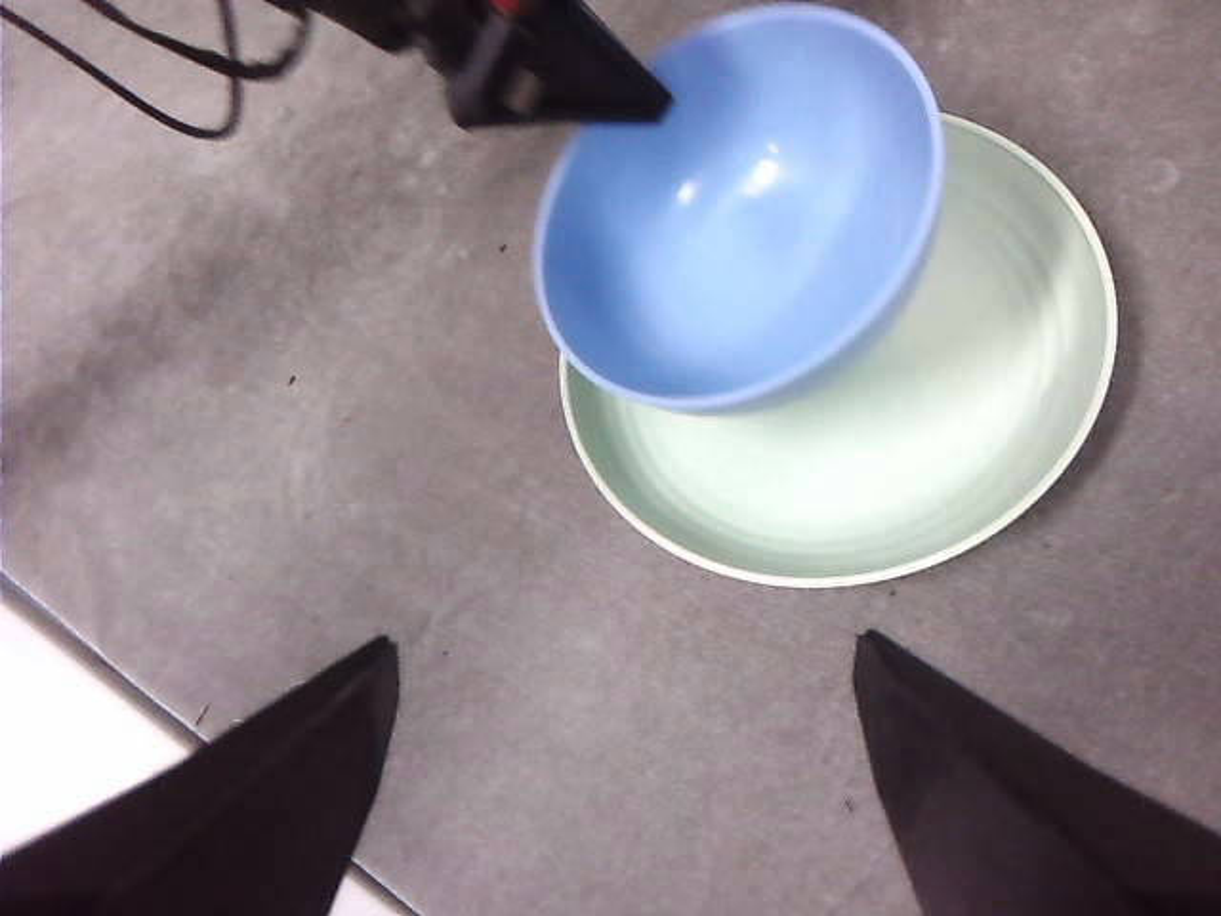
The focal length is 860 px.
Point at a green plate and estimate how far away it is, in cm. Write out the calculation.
Position in the image: (954, 458)
Edge pixels: (641, 533), (1100, 241)
Apparent size = √((1100 - 641)² + (533 - 241)²) = 544 px
Actual size ≈ 18.7 cm
Distance from the camera = focal length × actual size / apparent size = 860 × 18.7 / 544 = 29.6 cm
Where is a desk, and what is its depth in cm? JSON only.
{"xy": [287, 382], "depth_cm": 41.8}
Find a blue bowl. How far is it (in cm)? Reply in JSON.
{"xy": [741, 207], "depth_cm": 32.8}
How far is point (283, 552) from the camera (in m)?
0.38
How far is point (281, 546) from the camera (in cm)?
38.4
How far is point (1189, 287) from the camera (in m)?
0.31
